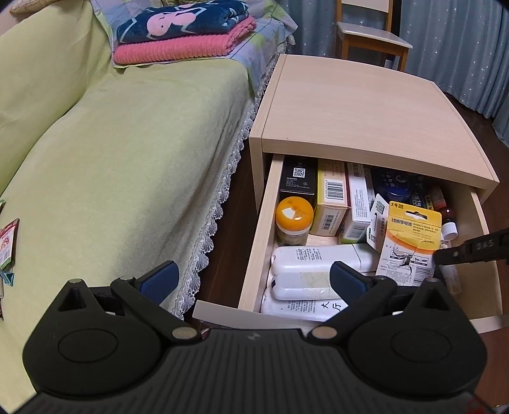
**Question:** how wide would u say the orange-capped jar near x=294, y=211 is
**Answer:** roughly 0.042 m

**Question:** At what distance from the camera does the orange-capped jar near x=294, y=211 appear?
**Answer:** roughly 0.269 m

